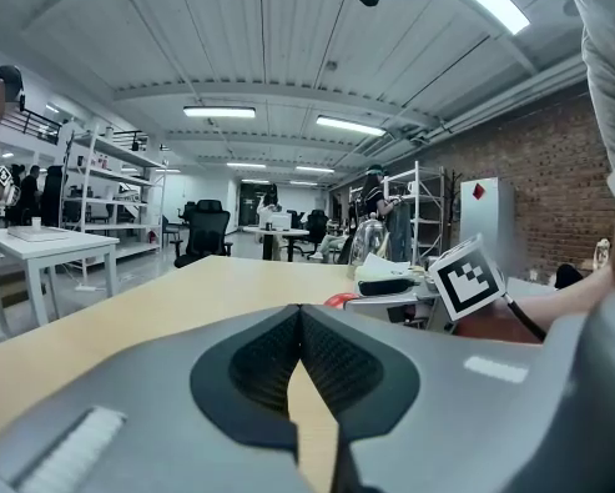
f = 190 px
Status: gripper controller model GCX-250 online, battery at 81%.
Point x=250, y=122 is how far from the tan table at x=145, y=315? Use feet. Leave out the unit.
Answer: 13.1
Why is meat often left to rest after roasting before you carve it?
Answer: Resting lets the juices settle back through the meat, so less runs out when it is carved.
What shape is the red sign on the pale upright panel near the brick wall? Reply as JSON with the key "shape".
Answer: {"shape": "diamond"}
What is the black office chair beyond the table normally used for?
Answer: It is normally used for sitting on while working at a desk.
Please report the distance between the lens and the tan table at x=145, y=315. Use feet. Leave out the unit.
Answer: 0.9
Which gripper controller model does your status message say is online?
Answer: The status message says the gripper controller model is GCX-250.
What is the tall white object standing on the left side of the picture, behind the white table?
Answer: It is a white shelving unit with several open shelves.
